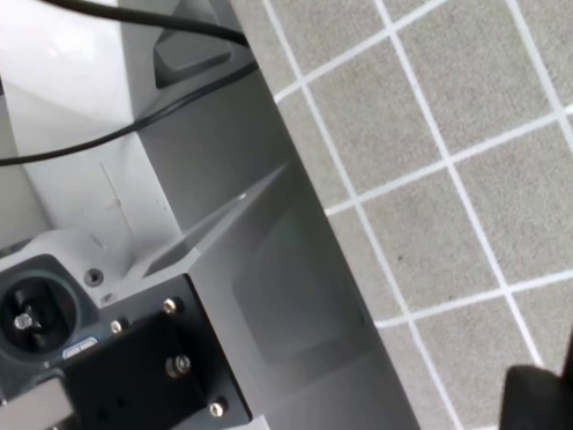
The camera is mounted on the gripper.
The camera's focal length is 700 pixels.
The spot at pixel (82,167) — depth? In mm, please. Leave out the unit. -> 440
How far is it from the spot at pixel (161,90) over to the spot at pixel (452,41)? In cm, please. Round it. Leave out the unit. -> 24
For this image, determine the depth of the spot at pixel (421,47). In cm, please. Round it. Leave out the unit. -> 22
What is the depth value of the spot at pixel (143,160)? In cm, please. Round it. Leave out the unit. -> 41
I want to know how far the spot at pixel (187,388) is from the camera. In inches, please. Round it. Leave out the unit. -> 11
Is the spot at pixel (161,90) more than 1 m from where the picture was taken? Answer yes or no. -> no
